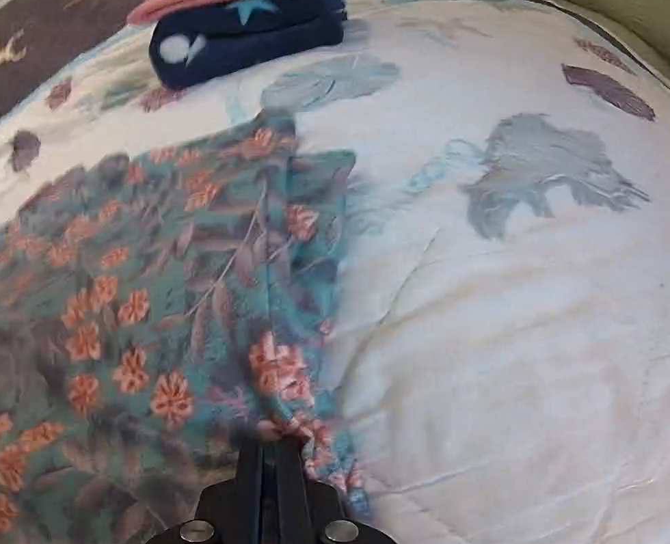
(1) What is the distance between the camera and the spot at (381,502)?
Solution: 10.0 cm.
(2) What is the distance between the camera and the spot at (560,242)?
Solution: 15.2 cm.
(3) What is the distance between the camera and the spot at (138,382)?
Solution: 12.8 cm.
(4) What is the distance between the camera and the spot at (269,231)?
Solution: 15.7 cm.
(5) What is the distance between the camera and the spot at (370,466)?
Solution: 10.7 cm.
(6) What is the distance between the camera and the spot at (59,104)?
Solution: 68.8 cm.
